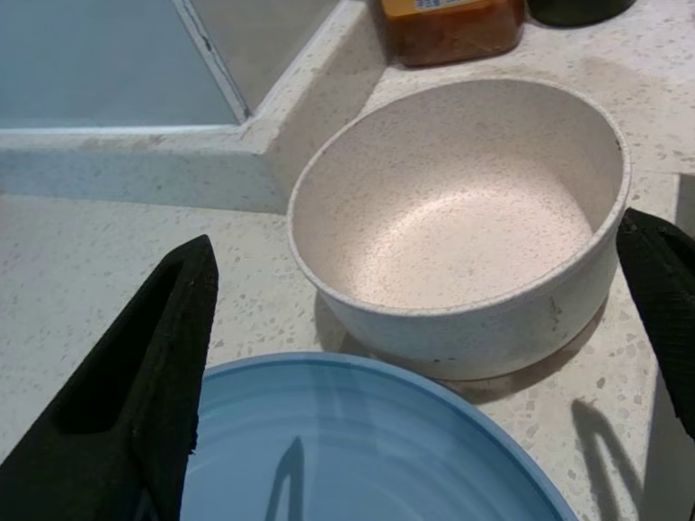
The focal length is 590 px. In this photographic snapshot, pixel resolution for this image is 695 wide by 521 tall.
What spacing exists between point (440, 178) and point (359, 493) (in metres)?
0.141

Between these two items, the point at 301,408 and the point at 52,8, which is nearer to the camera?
the point at 301,408

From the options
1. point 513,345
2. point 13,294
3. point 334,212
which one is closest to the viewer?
point 513,345

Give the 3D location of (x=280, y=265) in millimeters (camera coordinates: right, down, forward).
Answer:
(-31, 2, 271)

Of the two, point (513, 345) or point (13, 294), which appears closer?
point (513, 345)

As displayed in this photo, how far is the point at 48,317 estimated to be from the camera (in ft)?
0.991

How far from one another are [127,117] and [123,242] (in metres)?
0.067

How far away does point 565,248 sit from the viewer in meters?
0.223

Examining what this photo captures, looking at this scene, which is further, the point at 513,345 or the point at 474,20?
the point at 474,20

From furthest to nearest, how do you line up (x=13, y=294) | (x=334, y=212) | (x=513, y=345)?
1. (x=13, y=294)
2. (x=334, y=212)
3. (x=513, y=345)

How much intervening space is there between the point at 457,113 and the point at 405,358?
0.354 ft

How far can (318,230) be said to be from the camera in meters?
0.227

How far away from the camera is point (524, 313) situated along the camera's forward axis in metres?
0.162

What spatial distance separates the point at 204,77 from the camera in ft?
0.869

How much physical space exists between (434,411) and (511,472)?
28 millimetres

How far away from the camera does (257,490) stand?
190mm

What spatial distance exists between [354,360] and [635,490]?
90mm

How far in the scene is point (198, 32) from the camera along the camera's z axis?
0.812ft

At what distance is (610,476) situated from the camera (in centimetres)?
16.4

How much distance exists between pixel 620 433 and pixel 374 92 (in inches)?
9.47

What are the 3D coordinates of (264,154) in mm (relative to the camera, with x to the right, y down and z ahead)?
(-38, -48, 267)

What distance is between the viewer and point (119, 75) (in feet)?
0.942

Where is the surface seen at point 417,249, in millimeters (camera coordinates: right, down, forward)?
(29, -5, 247)
